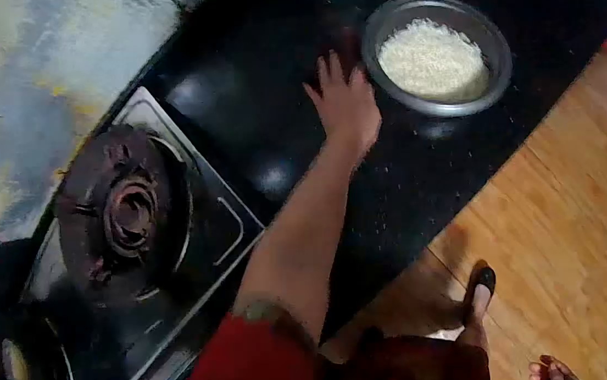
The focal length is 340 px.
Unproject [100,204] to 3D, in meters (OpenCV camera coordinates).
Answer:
(-0.311, 0.011, 0.452)

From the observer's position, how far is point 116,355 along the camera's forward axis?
1.327ft

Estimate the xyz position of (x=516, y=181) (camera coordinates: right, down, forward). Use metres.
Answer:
(0.801, -0.057, 1.105)

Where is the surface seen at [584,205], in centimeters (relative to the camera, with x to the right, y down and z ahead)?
(112.2, 1.7, 102.0)

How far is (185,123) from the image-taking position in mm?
556

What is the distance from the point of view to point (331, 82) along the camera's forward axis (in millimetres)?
478

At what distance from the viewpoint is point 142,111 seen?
456mm

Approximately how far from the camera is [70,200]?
46.2 cm

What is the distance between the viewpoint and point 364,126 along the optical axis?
1.407 ft

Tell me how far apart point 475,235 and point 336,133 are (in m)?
0.912

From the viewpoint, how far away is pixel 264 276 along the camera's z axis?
0.273m

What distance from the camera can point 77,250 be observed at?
43.1cm

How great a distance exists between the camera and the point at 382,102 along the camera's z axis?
475 mm
